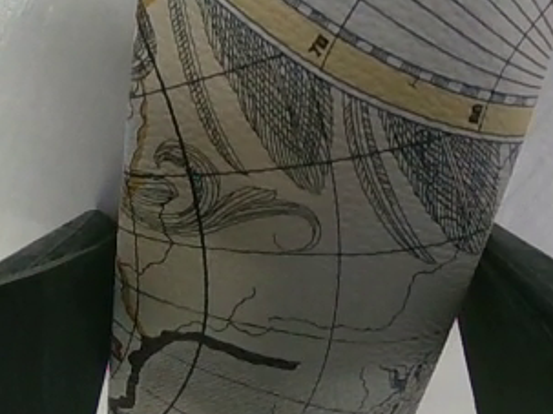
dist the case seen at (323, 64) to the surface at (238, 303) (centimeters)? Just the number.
4.1
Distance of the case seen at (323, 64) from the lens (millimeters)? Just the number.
93
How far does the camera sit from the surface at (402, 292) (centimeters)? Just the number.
11.3
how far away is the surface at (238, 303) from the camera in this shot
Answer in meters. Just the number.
0.113
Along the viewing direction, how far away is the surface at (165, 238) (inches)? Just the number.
4.3
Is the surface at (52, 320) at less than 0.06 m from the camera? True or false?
false
